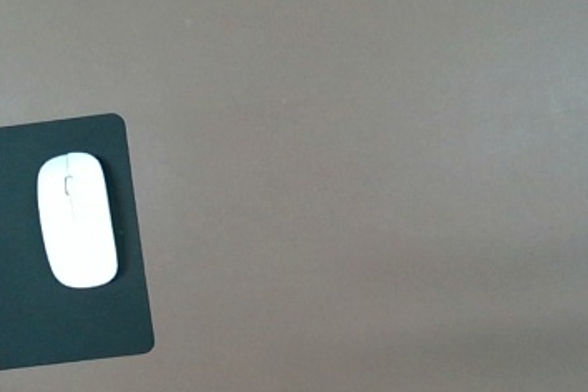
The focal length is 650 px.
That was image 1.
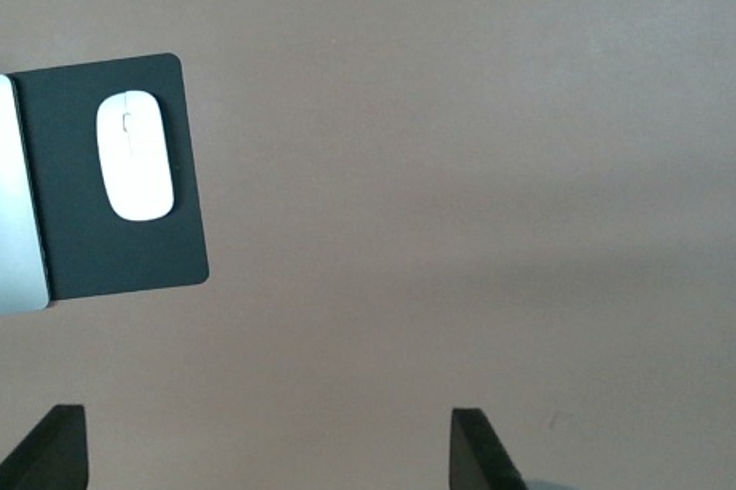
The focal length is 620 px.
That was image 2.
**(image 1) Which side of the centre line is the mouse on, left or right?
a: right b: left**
b

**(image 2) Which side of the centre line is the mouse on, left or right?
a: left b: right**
a

